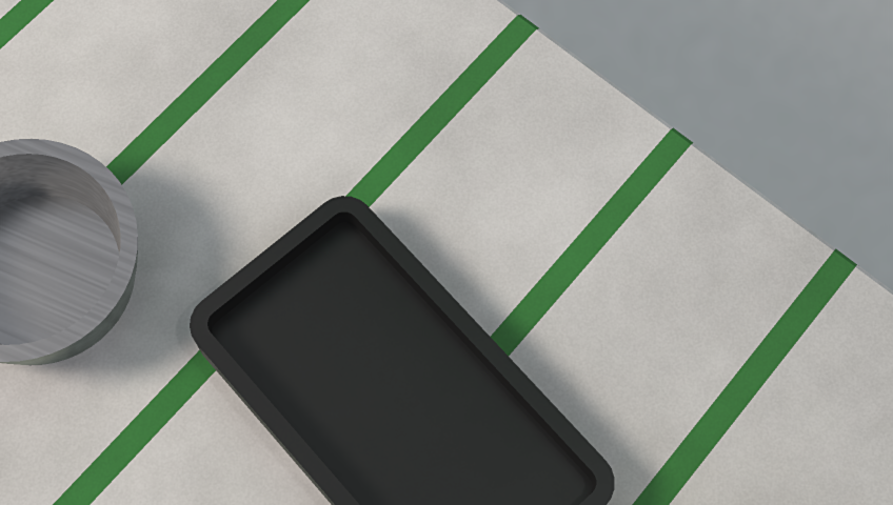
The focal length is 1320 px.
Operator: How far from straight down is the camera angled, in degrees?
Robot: 20
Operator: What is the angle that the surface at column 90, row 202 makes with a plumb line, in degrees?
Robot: 15
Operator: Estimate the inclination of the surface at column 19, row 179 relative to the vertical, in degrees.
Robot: 13
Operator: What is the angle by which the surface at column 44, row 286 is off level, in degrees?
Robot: 0
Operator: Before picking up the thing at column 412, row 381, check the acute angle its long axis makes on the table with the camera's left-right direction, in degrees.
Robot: 48
